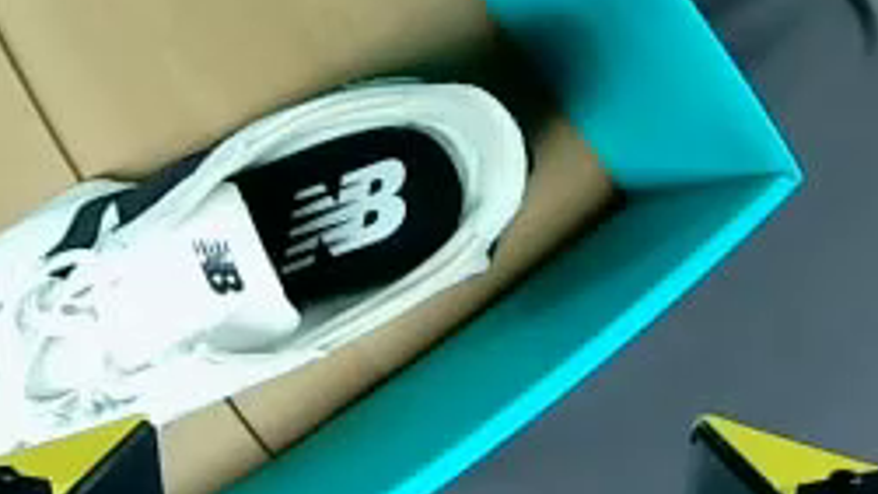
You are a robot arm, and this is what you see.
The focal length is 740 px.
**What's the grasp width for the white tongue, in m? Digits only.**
0.043

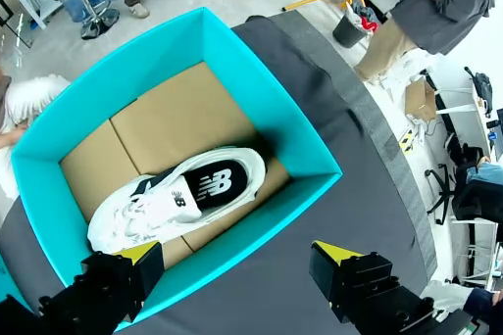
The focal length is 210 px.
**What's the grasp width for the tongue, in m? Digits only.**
0.044

